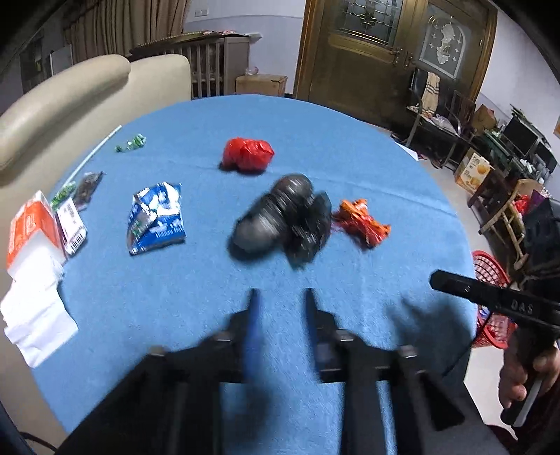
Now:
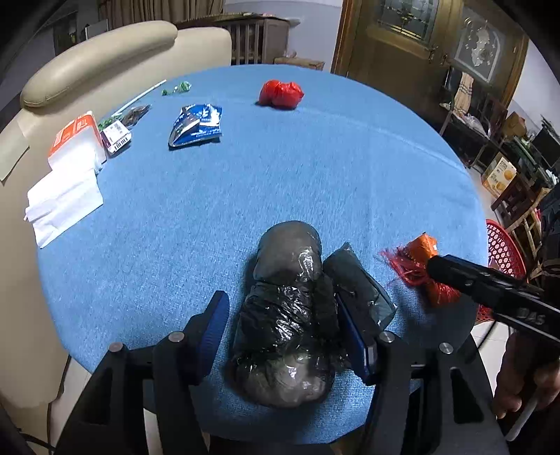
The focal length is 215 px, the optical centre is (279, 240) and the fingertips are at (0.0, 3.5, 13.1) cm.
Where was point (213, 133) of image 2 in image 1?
[175, 232]
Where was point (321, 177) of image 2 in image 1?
[305, 279]
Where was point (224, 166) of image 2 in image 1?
[193, 282]
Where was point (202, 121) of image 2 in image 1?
[160, 209]
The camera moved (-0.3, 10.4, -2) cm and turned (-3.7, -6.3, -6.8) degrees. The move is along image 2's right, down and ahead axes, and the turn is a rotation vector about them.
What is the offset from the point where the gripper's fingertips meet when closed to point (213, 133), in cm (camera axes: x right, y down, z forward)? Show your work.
Same point in image 1: (175, 232)
Lens distortion: too large to triangulate
Depth by eye ~ 25.0 cm
Right of the camera ~ -8.7 cm
Down from the camera ~ -14.1 cm
Offset = (right, down, depth) - fingertips = (-8.7, -14.1, 25.0) - (0.0, 3.5, 13.1) = (-8.7, -17.6, 11.9) cm
If I closed now, would that point be between the fingertips? no
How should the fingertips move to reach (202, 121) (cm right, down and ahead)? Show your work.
Same point in image 1: (160, 209)
Lens distortion: too large to triangulate
Depth by eye ~ 25.8 cm
Right of the camera ~ -11.0 cm
Down from the camera ~ -17.0 cm
Offset = (right, down, depth) - fingertips = (-11.0, -17.0, 25.8) - (0.0, 3.5, 13.1) = (-11.0, -20.5, 12.7) cm
If I closed now, would that point be between the fingertips? no
